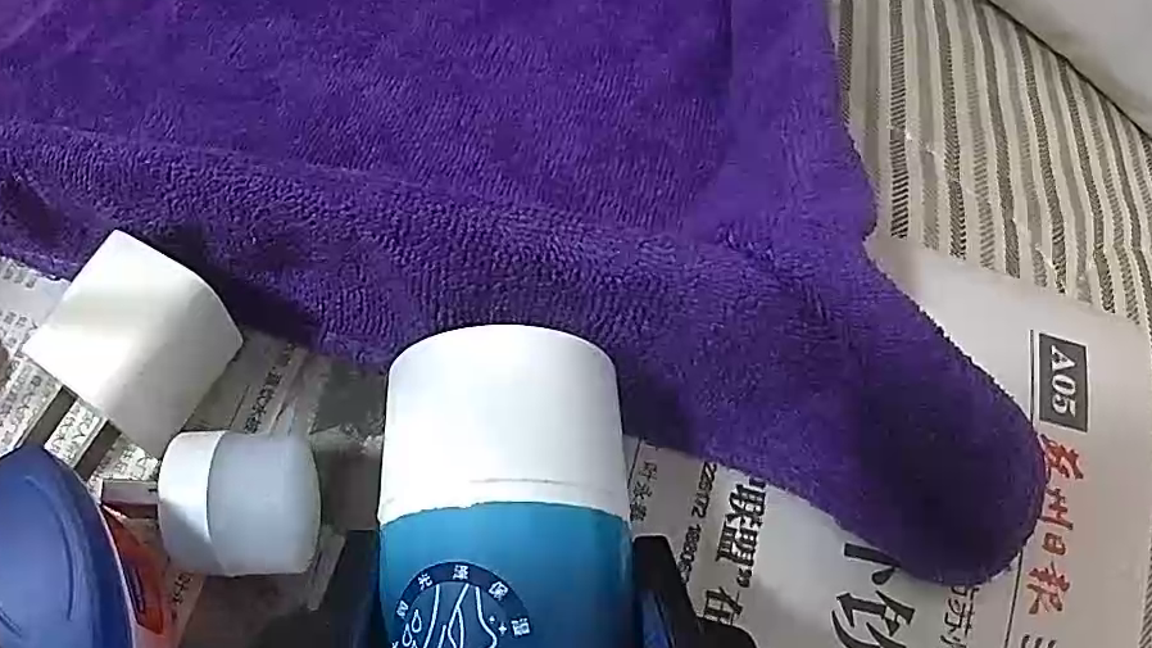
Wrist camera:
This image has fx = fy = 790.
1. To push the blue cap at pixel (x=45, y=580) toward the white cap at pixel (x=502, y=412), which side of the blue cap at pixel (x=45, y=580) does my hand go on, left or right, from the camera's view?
Left.
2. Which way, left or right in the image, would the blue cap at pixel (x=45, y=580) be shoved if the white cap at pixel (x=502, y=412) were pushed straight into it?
Left.
